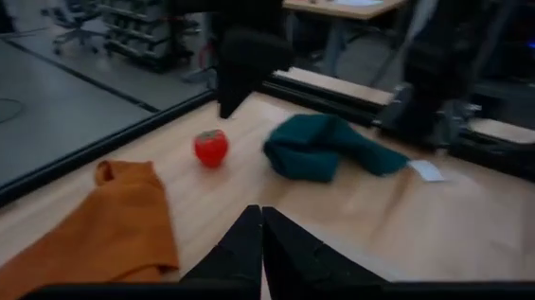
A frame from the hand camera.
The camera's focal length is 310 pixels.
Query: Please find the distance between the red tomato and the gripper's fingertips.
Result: 13.5 in
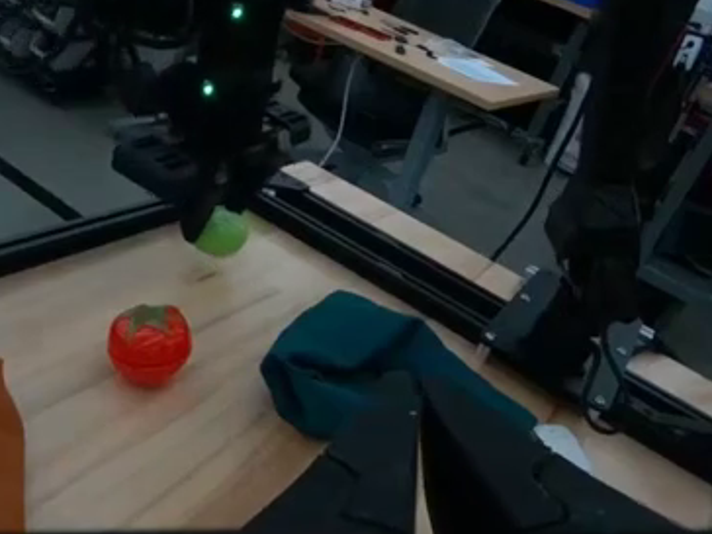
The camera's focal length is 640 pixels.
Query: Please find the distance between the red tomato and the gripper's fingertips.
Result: 13.1 in
